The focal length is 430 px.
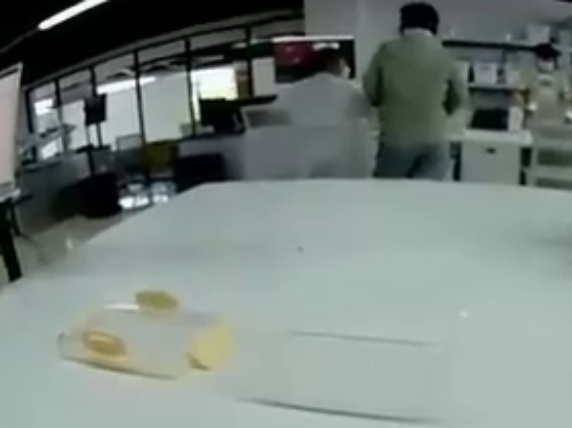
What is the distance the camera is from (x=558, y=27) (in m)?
4.796

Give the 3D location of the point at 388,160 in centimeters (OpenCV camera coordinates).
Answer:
(60.6, -33.4, 256.3)

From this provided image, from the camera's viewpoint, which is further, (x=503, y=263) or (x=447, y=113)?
(x=447, y=113)

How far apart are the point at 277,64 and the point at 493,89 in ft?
10.117

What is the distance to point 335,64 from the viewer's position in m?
3.370

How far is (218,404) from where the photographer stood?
316 mm

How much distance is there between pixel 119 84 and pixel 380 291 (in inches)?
247.84

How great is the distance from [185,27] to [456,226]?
600.5 cm

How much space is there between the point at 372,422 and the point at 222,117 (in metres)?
5.767

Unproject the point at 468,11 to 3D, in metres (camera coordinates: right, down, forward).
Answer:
(2.375, -2.933, 5.172)

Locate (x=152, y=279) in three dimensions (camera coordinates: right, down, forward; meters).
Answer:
(-0.192, 0.088, 0.599)

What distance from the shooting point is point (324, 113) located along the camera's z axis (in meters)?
2.576

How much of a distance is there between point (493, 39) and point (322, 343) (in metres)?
6.045

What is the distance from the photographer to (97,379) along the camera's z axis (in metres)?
0.362

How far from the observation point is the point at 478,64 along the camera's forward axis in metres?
5.147

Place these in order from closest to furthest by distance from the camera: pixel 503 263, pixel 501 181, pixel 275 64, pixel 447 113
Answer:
pixel 503 263
pixel 447 113
pixel 501 181
pixel 275 64

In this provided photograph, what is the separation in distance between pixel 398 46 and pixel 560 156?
4.627ft

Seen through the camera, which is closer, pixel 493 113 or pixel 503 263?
pixel 503 263

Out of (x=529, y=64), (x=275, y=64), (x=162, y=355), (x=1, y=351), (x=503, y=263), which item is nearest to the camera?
(x=162, y=355)

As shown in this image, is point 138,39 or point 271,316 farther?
point 138,39

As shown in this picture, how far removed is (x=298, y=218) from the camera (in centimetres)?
85.0

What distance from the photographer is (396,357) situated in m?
0.358

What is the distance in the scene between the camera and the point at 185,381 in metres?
0.350
